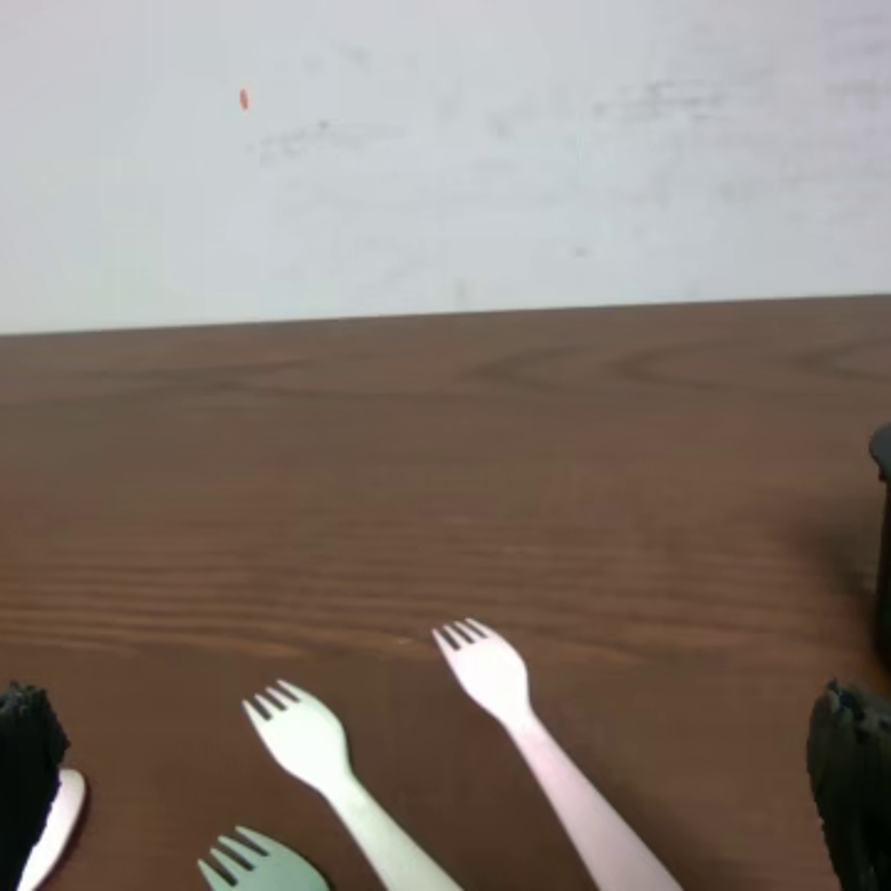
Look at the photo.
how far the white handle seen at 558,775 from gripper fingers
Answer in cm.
20.0 centimetres
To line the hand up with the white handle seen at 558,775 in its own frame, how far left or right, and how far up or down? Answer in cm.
right 4.6 centimetres, then down 14.9 centimetres
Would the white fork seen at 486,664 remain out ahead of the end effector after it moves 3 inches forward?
yes
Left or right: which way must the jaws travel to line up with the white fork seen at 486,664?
right
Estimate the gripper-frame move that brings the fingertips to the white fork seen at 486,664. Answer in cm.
right 2.4 centimetres, then down 14.2 centimetres, then forward 17.4 centimetres
